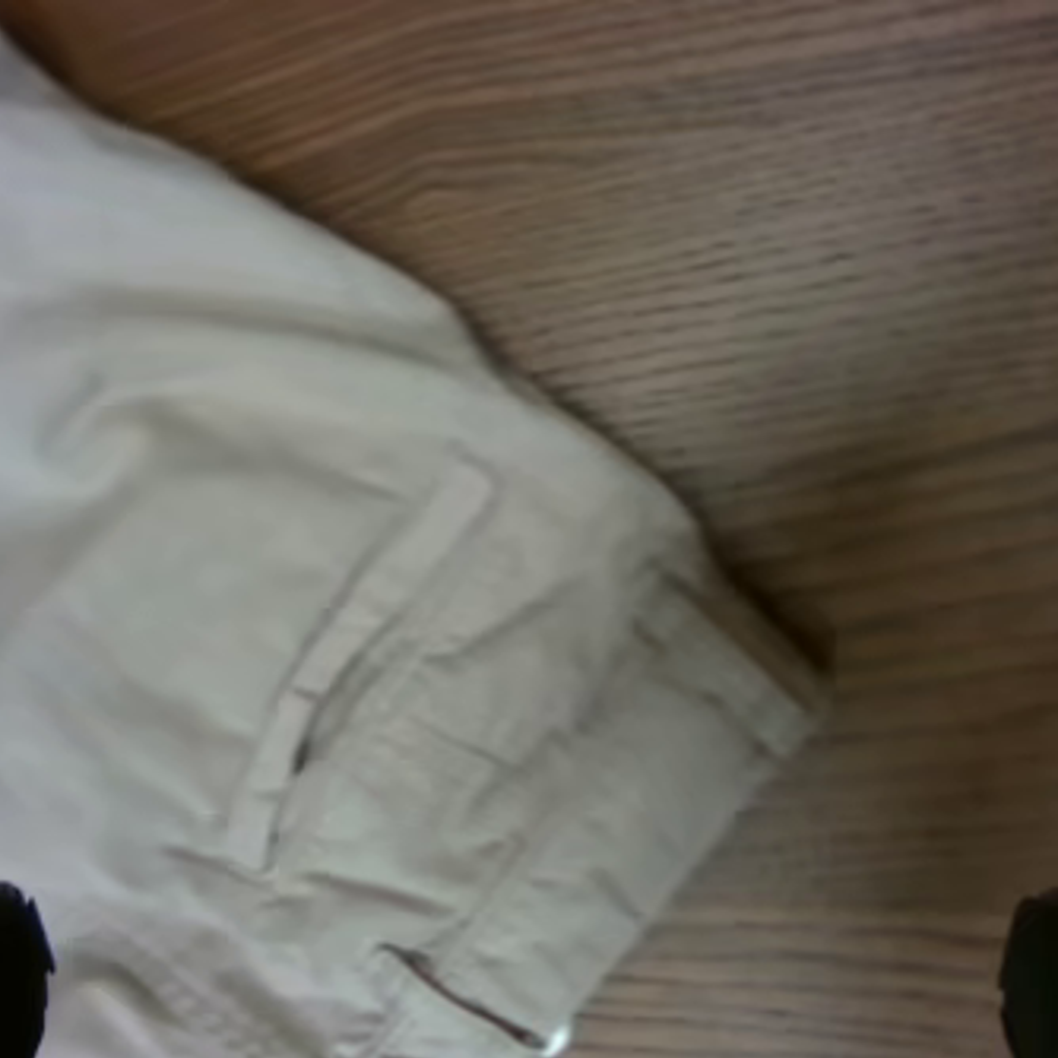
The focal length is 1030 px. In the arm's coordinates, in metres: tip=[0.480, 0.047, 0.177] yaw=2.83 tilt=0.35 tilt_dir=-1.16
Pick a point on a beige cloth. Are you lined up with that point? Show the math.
Beige cloth: at (83, 581)
Where the gripper would land: (687, 589)
Offset right in the image ≈ -0.182 m
Offset up in the image ≈ -0.007 m
Image right, in the arm's axes = (cos(yaw), sin(yaw)) = (cos(2.83), sin(2.83)) = (-0.952, 0.307)
Image up, in the arm's axes = (-sin(yaw), cos(yaw)) = (-0.307, -0.952)
Move = offset right * image right + offset up * image up = -0.182 * (-0.952, 0.307) + (-0.007) * (-0.307, -0.952) = (0.175, -0.049) m
Goal = tip + move = (0.480, 0.047) + (0.175, -0.049) = (0.655, -0.002) m
Length of the move = sqrt(0.175^2 + (-0.049)^2) = 0.182 m
Lined up (within 0.02 m)? 0.182 >= 0.02, so no
